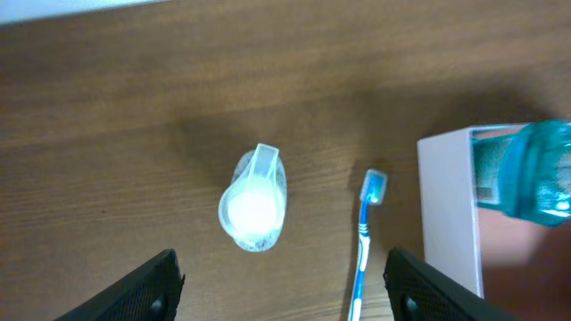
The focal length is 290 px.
Tell me how far the end effector's fingertips are from the teal bottle. Reply in plain English. The gap from the gripper tips to the teal bottle is around 224 millimeters.
